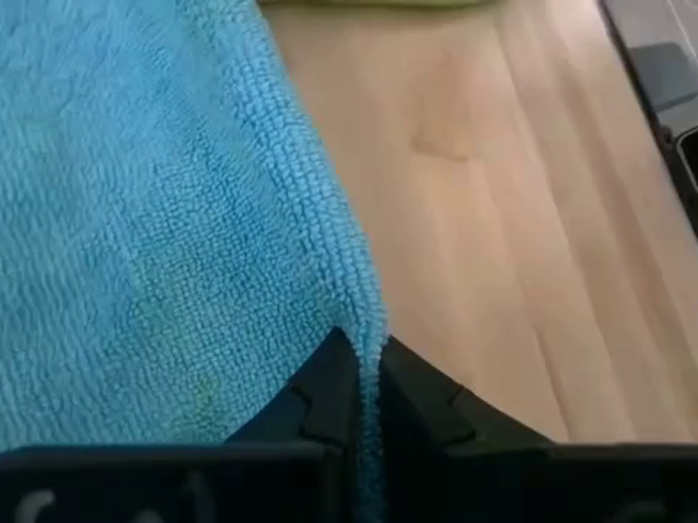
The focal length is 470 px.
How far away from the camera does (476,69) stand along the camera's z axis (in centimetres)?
25.0

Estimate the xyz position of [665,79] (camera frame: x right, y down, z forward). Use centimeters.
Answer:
(24.3, -14.1, 37.8)

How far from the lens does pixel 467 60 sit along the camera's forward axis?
0.249 m

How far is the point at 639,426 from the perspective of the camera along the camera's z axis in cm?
22.7

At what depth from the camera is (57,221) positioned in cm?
11.5

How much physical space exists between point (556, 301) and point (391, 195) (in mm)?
97

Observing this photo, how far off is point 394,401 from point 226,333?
6.1 centimetres

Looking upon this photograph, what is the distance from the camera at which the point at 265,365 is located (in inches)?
4.73

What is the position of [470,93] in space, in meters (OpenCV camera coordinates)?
(0.060, -0.084, 0.241)

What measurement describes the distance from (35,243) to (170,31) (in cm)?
7.4

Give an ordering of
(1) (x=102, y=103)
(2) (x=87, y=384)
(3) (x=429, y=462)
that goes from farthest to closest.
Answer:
(1) (x=102, y=103), (2) (x=87, y=384), (3) (x=429, y=462)

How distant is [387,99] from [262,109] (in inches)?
3.84

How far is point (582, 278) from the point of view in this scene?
0.241m

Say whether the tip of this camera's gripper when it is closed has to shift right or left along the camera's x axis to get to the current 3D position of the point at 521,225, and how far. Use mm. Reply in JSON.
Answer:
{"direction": "right", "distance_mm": 78}

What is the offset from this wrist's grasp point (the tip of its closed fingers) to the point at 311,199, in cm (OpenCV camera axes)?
(-1.2, -3.5, 0.4)

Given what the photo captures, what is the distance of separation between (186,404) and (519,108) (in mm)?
230

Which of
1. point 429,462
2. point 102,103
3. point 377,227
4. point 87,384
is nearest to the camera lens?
point 429,462

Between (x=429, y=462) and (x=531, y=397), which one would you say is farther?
(x=531, y=397)

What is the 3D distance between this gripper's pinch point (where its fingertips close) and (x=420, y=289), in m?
0.076

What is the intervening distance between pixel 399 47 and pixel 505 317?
0.132 metres

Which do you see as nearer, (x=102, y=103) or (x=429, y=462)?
(x=429, y=462)

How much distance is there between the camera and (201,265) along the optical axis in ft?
0.412

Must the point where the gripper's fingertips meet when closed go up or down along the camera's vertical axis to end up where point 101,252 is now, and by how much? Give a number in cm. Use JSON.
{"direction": "up", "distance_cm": 2.3}

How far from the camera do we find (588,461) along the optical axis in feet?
0.117

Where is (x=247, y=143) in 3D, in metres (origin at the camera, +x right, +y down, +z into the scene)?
(-0.027, -0.031, 0.123)

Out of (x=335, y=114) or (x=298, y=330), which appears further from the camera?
(x=335, y=114)

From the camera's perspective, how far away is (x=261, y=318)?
0.122 meters
